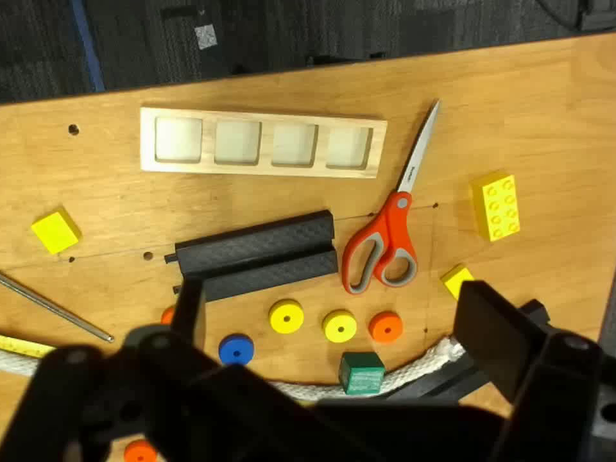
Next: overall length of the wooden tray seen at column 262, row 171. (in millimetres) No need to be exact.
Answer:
Roughly 215 mm
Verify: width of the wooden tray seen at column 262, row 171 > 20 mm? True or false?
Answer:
True
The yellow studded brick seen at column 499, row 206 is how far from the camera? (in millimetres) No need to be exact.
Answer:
Roughly 463 mm
